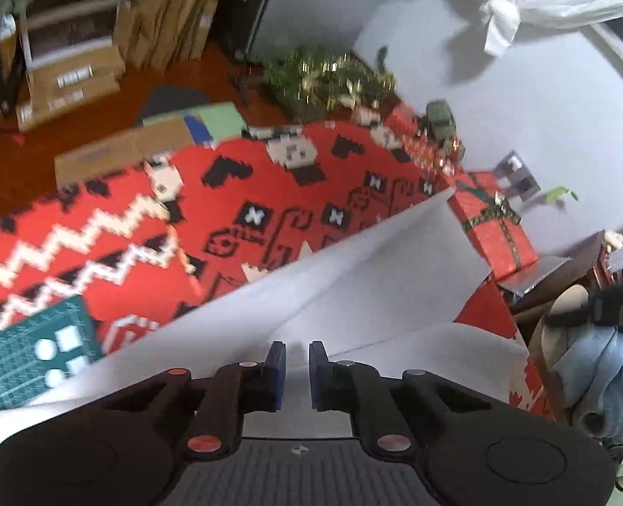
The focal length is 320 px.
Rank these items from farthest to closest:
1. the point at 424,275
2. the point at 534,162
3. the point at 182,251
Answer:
the point at 534,162 → the point at 424,275 → the point at 182,251

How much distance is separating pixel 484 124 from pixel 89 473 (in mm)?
1313

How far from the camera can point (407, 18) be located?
1.06 meters

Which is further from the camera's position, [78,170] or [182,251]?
[78,170]

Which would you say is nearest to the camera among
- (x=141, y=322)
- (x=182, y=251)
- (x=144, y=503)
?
(x=144, y=503)

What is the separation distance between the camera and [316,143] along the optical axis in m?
0.29

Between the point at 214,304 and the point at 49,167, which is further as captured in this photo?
the point at 49,167

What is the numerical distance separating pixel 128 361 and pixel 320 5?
4.416ft

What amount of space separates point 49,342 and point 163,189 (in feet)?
0.44

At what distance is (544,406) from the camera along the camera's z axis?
258 mm

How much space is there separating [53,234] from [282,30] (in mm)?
1229

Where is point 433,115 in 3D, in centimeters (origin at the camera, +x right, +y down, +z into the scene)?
(44.3, -50.6, 103.8)

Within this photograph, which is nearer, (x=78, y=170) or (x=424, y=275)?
(x=424, y=275)

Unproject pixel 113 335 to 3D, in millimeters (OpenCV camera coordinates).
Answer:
(-118, 47, 161)

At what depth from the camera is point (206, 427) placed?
0.202ft

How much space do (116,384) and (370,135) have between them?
1.062ft

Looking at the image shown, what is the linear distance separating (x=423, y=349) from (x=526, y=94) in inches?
43.27

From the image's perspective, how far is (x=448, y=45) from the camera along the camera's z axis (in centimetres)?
98.3

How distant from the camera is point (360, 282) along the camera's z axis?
23.9 cm

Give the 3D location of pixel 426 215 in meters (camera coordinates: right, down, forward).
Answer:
(0.111, -0.037, 0.296)

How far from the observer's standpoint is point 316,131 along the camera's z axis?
30.1 centimetres

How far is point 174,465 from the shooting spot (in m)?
0.05

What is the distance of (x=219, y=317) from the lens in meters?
0.18
